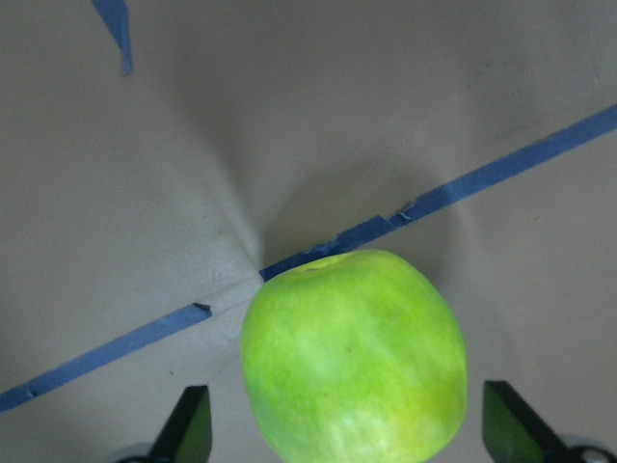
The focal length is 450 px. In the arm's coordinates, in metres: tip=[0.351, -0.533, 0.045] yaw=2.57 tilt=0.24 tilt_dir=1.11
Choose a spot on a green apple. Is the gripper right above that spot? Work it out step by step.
Green apple: pixel (352, 347)
Going straight down, the gripper lands at: (343, 393)
Gap right in the image ≈ 0.002 m
Gap up in the image ≈ 0.029 m
Image right, in the arm's axes = (cos(yaw), sin(yaw)) = (cos(2.57), sin(2.57)) = (-0.841, 0.541)
Image up, in the arm's axes = (-sin(yaw), cos(yaw)) = (-0.541, -0.841)
Move = gap right * image right + gap up * image up = 0.002 * (-0.841, 0.541) + 0.029 * (-0.541, -0.841) = (-0.017, -0.023) m
Target = tip + move = (0.351, -0.533) + (-0.017, -0.023) = (0.334, -0.556) m
Distance to move = sqrt((-0.017)^2 + (-0.023)^2) = 0.029 m
Lined up (within 0.02 m)? 0.029 >= 0.02, so no
